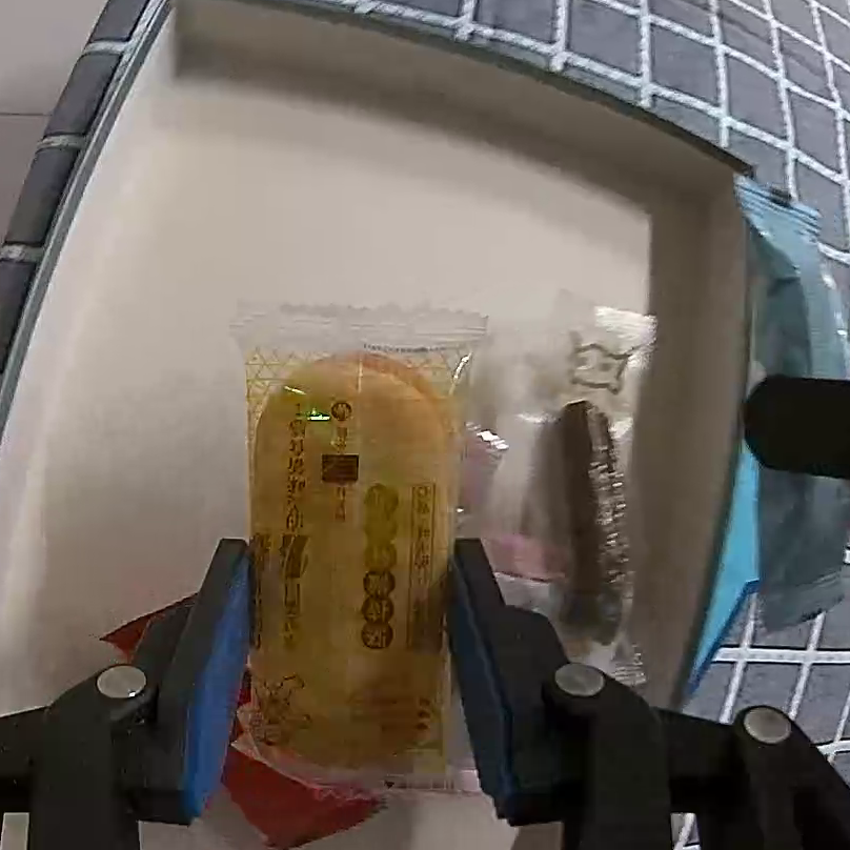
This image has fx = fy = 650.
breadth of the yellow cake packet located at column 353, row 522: 3.3cm
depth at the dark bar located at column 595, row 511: 19.3cm
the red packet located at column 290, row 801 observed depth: 16.5cm
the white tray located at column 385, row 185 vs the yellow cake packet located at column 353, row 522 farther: The white tray
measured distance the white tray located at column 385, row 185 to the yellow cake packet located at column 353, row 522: 13.9cm
